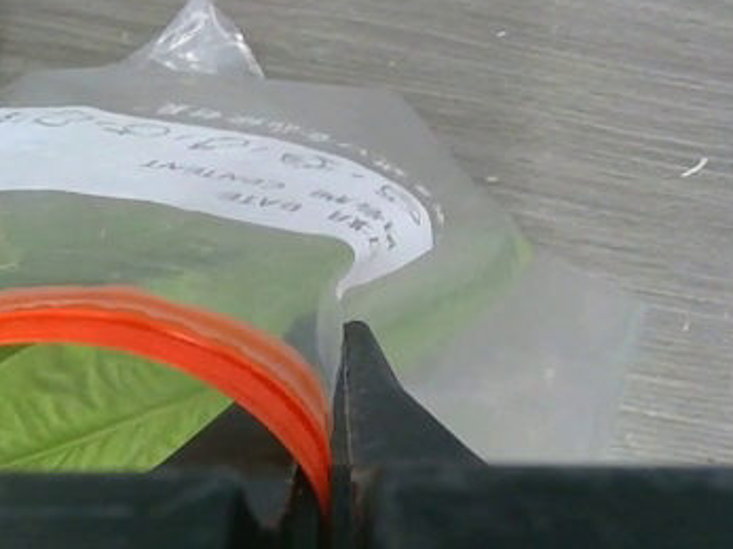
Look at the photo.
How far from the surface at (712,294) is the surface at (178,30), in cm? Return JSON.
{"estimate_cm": 25.7}
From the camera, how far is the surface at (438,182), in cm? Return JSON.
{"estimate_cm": 35.1}
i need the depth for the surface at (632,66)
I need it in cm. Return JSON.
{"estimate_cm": 36.0}
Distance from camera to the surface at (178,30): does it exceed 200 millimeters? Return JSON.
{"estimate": true}
